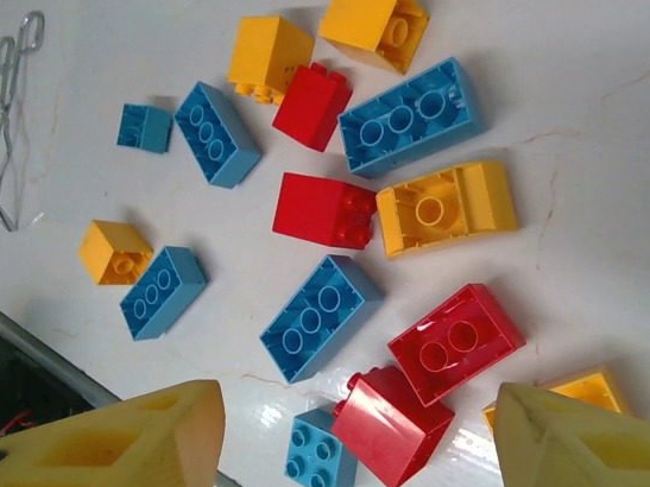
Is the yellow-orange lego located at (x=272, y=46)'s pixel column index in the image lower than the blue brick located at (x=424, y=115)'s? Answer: yes
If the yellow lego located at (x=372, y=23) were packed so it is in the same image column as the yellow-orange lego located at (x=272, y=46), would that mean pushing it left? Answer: yes
